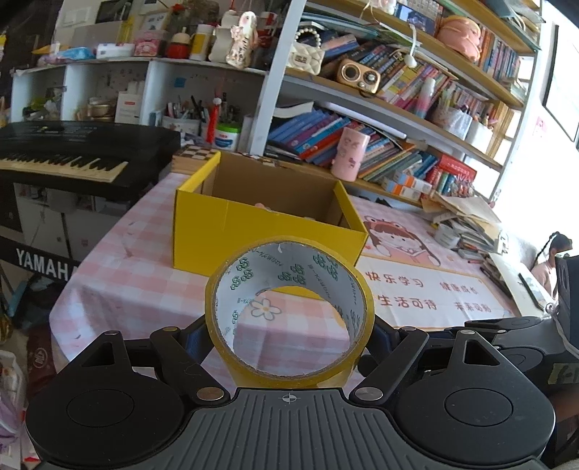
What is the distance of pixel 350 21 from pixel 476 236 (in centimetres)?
79.3

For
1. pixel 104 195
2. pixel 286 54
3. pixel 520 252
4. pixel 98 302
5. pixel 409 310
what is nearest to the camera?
pixel 98 302

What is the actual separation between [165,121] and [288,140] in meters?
0.449

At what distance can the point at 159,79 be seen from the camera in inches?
28.13

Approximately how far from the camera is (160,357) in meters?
0.074

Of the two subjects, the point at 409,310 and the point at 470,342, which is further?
the point at 409,310

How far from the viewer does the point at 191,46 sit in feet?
2.022

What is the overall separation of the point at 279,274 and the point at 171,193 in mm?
472

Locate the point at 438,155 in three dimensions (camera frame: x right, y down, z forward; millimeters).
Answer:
(583, -368, 907)

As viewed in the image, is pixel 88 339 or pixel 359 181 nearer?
pixel 88 339

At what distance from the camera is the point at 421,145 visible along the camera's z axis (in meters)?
0.916

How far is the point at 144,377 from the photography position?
0.199ft

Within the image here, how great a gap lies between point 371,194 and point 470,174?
48.2 centimetres

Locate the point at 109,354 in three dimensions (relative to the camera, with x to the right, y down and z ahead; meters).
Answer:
(-0.065, 0.038, 0.075)

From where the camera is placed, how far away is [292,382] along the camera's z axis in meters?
0.091

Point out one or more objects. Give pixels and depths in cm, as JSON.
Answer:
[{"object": "black Yamaha keyboard", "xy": [72, 156], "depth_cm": 52.5}, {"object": "pink cup", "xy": [349, 154], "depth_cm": 77.9}, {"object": "printed white cardboard core", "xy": [290, 315], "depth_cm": 33.7}]

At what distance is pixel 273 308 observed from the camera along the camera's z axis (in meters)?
0.337

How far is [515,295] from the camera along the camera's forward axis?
520 millimetres
